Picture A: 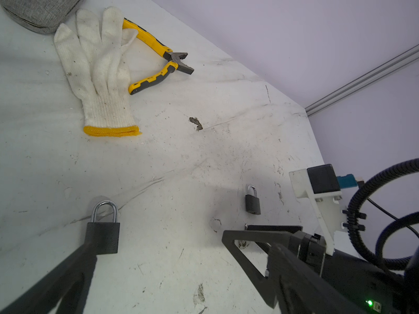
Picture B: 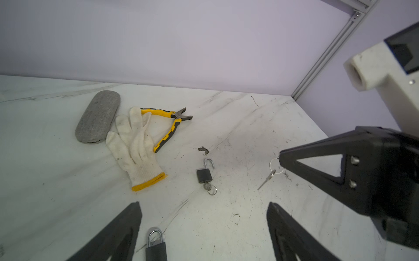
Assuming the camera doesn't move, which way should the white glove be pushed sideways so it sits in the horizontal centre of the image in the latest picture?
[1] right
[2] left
1

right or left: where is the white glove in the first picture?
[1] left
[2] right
1

